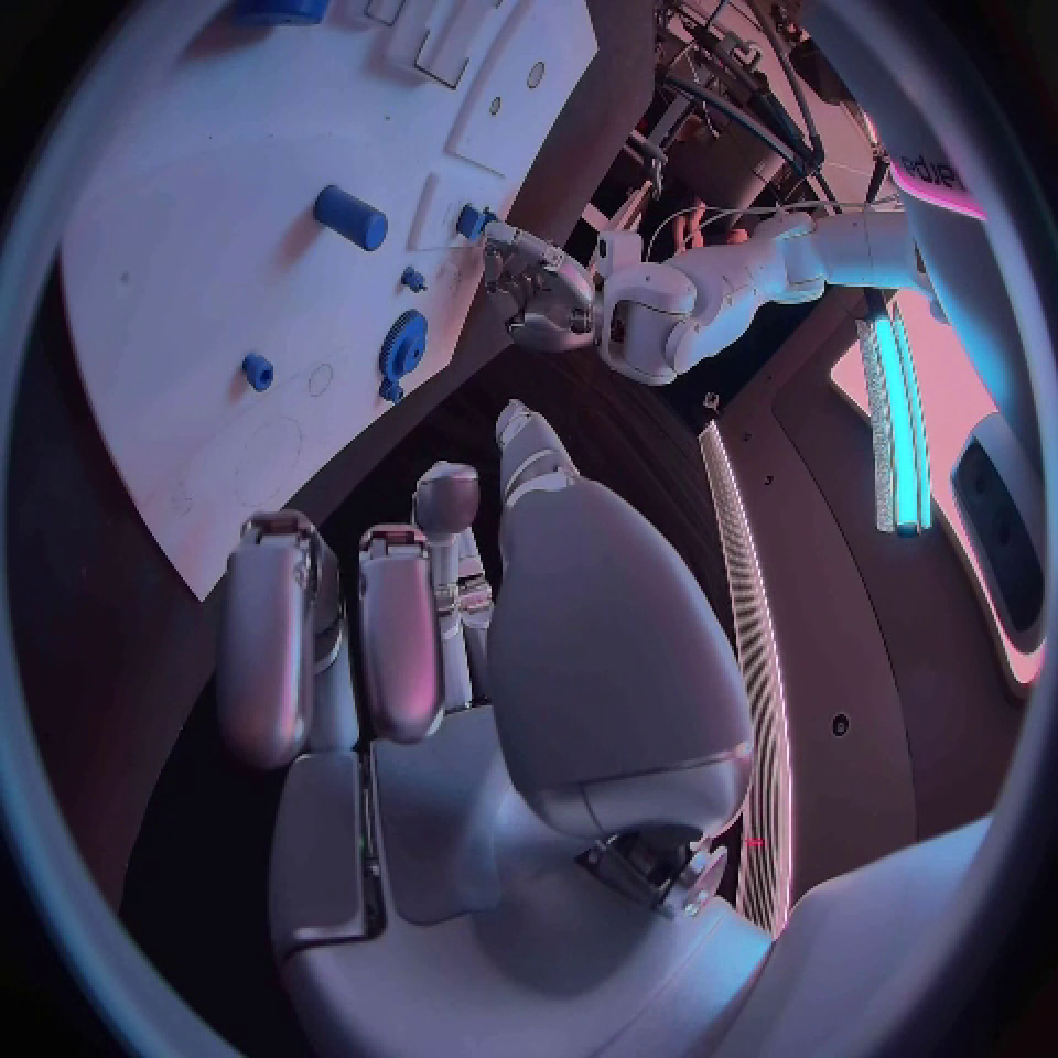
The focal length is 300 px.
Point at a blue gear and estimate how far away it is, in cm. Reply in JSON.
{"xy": [406, 342], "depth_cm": 25.2}
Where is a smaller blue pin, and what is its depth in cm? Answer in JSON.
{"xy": [364, 225], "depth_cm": 9.2}
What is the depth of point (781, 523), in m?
1.72
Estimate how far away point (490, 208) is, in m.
0.23
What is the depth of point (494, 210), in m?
0.24
